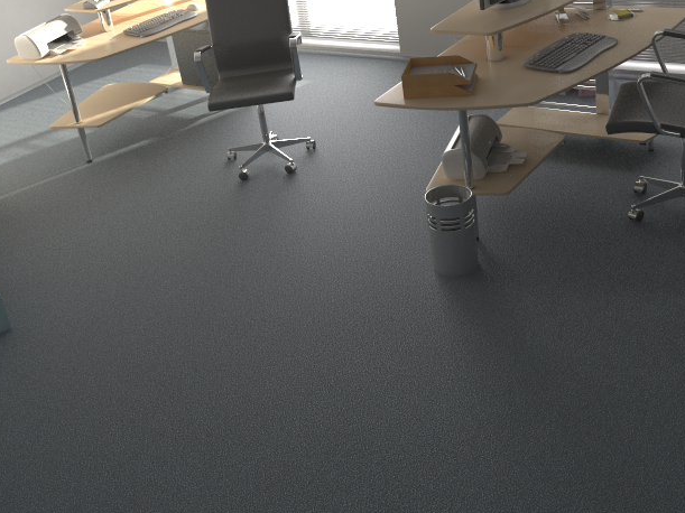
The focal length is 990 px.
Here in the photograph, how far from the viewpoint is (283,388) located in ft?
13.2

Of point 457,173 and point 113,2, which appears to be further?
point 113,2

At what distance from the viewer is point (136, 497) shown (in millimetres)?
3585

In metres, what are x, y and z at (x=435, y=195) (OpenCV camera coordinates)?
(0.42, -0.28, 4.57)

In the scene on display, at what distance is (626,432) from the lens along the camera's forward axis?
357 centimetres

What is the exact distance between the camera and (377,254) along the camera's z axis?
15.9 ft

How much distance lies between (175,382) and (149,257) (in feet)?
3.76

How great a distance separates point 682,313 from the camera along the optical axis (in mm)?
4115

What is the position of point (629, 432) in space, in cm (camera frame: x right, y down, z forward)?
(98, 60, 356)

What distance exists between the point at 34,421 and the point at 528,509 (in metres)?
2.00

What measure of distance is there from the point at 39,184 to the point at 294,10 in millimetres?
2565

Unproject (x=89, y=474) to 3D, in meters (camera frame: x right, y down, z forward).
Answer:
(-0.95, 0.82, 3.73)

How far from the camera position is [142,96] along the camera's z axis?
21.2 ft

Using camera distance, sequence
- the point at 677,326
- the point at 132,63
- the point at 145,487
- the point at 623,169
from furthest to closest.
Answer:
the point at 132,63 > the point at 623,169 > the point at 677,326 > the point at 145,487

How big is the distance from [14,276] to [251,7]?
81.1 inches

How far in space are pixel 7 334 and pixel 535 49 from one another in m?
2.89

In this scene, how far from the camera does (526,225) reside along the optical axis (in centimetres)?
488

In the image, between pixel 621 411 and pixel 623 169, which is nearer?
pixel 621 411

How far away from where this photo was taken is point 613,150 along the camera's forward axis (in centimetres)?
544

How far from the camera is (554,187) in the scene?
517cm

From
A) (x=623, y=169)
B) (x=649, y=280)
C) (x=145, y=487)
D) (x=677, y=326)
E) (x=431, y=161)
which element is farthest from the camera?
(x=431, y=161)

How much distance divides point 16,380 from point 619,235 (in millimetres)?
2800

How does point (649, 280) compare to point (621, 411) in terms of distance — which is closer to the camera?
point (621, 411)
